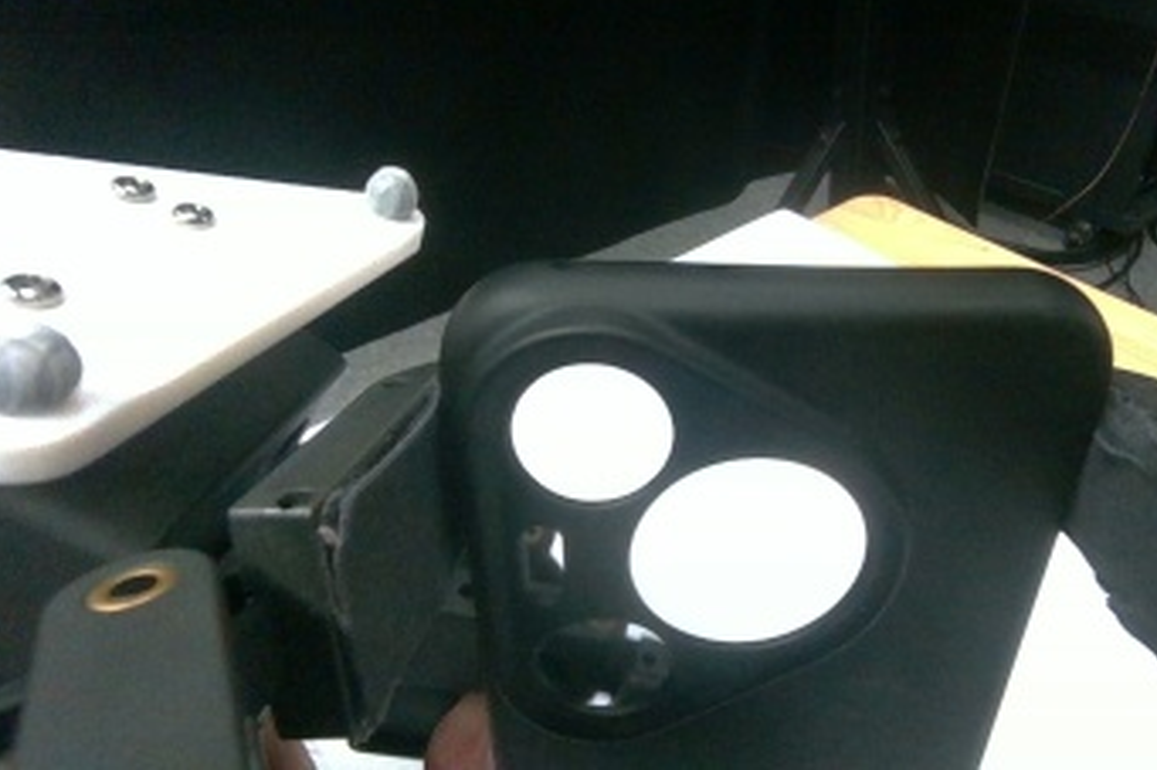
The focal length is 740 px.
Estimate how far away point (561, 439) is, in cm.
8.4
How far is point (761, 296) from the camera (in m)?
0.081
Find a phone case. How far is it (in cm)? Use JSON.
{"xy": [771, 517], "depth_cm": 8.9}
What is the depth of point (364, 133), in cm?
104.2
